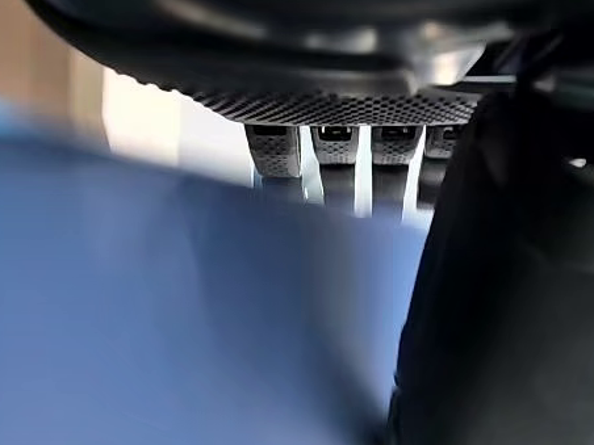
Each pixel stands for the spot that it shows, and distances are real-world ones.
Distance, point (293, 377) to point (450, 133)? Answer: about 7.9 cm
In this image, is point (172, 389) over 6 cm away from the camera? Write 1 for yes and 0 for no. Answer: 1
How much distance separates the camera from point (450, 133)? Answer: about 10.1 cm
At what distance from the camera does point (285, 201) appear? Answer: about 10.2 cm
